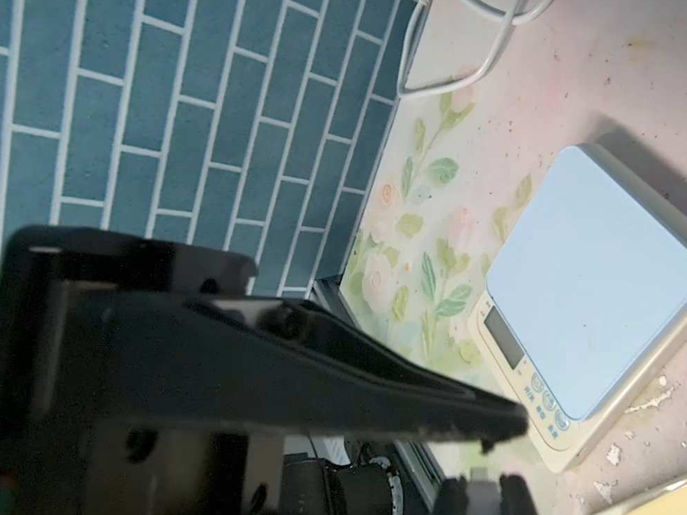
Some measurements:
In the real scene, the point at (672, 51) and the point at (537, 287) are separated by 168 mm, point to point.
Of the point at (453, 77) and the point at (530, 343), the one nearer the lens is the point at (530, 343).
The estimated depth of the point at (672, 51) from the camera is 249 mm.
